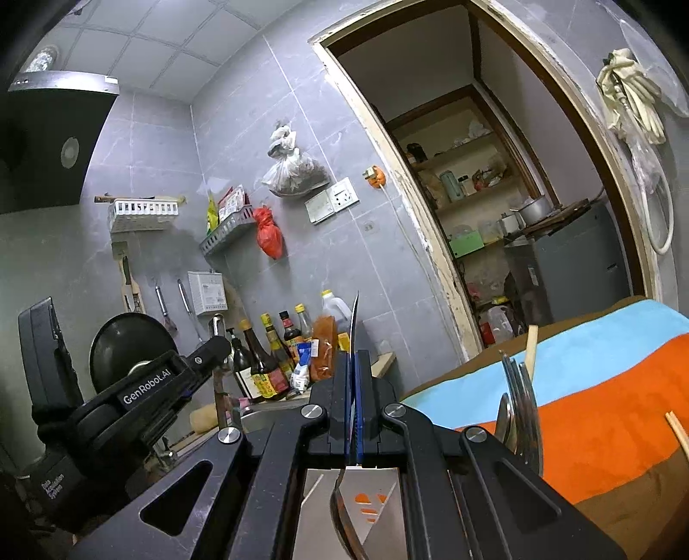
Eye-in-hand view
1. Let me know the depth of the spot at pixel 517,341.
I'd say 0.405 m.
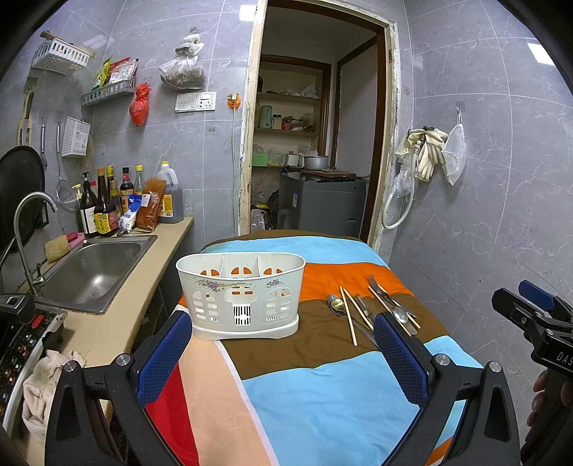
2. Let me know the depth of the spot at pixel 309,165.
I'd say 1.623 m.
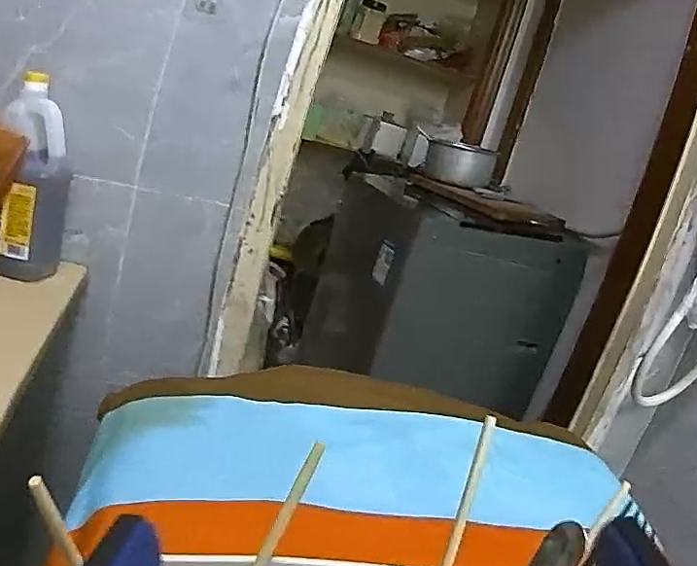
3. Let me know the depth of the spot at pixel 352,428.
I'd say 0.545 m.
